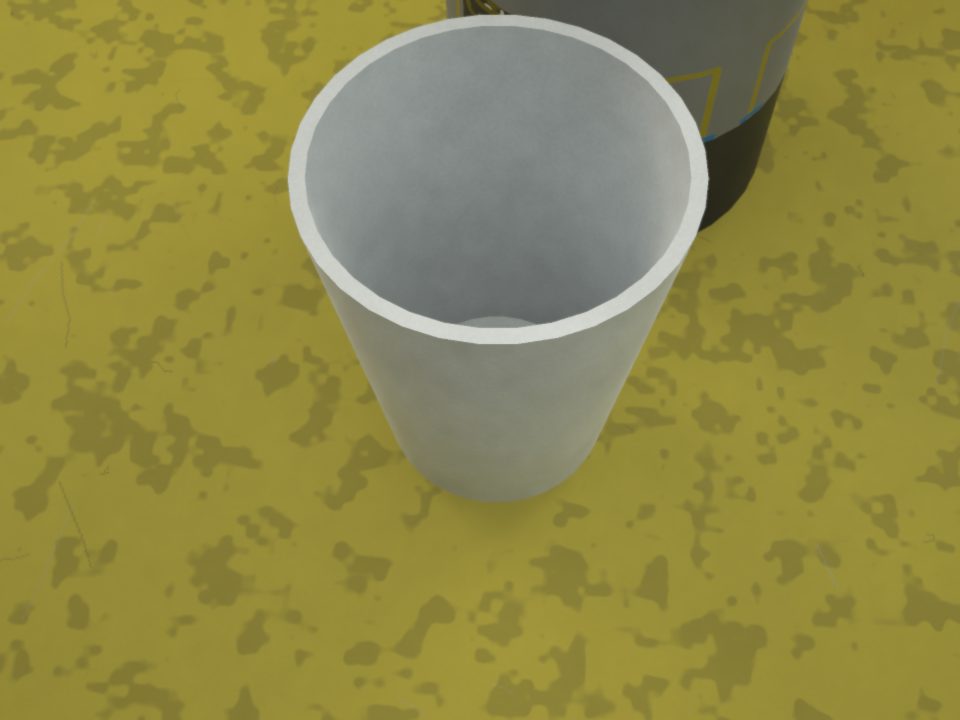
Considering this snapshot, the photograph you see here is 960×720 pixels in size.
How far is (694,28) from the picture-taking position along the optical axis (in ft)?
0.789

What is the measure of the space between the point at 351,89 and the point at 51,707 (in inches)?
5.80

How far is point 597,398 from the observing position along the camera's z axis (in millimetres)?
229

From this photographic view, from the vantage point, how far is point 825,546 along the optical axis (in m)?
0.267

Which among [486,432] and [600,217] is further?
[600,217]

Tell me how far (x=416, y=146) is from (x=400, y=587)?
9.9cm

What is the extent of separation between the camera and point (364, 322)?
0.200 metres

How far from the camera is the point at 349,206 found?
0.233 metres

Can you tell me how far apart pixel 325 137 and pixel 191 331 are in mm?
100

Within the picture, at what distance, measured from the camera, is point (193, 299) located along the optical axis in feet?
0.993

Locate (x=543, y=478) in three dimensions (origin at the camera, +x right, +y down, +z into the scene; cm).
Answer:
(1.4, 2.7, 26.3)

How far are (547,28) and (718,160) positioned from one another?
3.13 inches

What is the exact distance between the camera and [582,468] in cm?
27.7

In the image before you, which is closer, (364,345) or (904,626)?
(364,345)

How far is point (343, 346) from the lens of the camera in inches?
11.62

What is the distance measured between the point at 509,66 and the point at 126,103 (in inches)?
6.01

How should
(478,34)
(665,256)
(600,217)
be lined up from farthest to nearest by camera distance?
(600,217) > (478,34) > (665,256)

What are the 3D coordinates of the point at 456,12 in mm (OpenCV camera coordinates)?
(-6, -82, 272)

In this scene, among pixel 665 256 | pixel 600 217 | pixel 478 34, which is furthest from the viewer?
pixel 600 217

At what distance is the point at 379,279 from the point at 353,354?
0.139 feet

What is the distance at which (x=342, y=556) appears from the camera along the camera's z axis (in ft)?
0.876

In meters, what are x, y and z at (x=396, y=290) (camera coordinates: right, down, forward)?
(-0.019, -0.016, 0.266)
